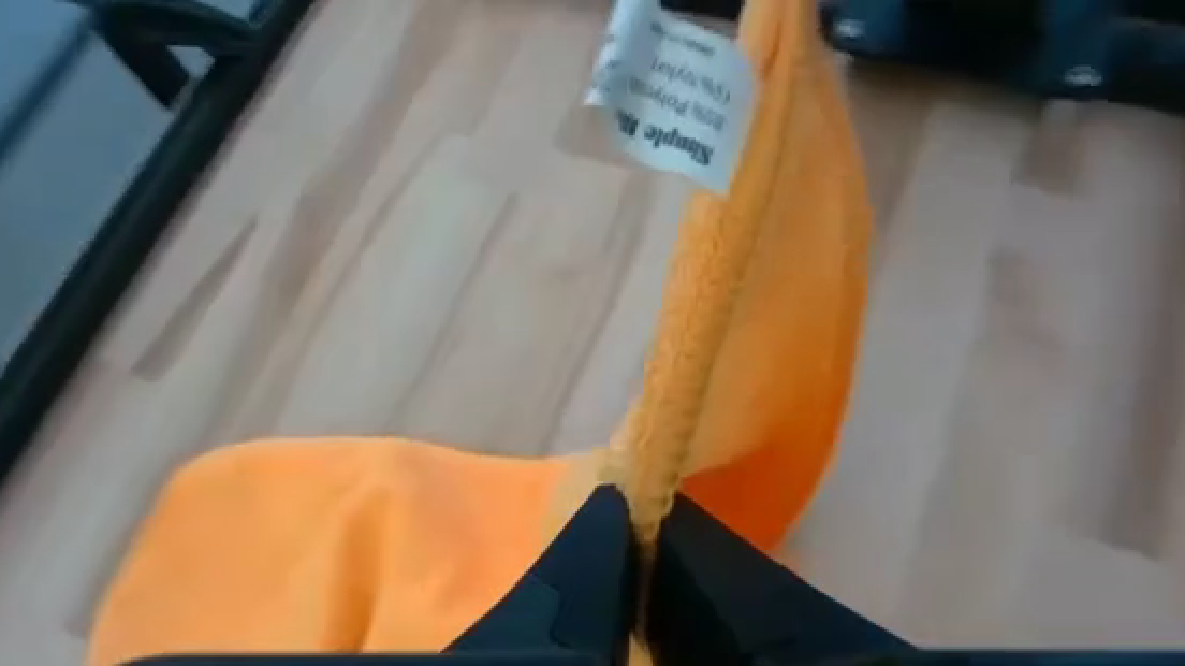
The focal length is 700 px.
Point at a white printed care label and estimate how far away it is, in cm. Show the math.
Location: (670, 97)
Edges: (595, 65), (746, 115)
Apparent size = √((746 − 595)² + (115 − 65)²) = 159 px
Physical size ≈ 2.2 cm
Distance = focal length × physical size ÷ apparent size = 700 × 2.2 ÷ 159 = 9.7 cm
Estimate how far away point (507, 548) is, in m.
0.279
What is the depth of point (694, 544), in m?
0.082
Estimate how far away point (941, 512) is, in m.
0.271
